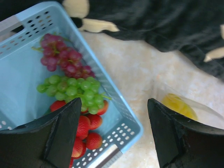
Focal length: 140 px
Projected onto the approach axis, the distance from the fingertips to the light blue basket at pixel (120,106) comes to 7.2 centimeters.
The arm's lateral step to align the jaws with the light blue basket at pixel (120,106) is 1.4 centimeters to the right.
